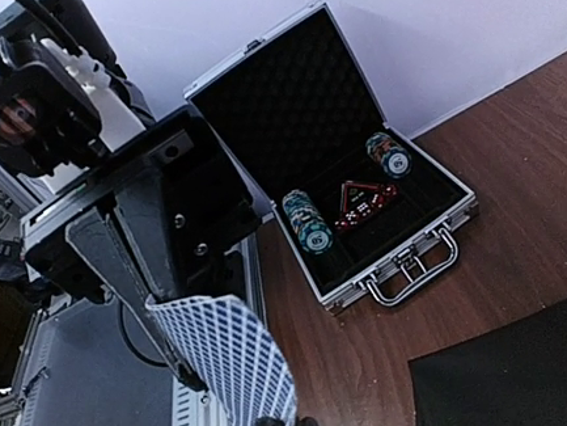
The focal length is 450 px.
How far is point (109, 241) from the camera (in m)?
0.16
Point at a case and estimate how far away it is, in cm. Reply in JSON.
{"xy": [290, 102], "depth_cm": 56.2}
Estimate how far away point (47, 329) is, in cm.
79.8
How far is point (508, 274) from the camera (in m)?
0.40
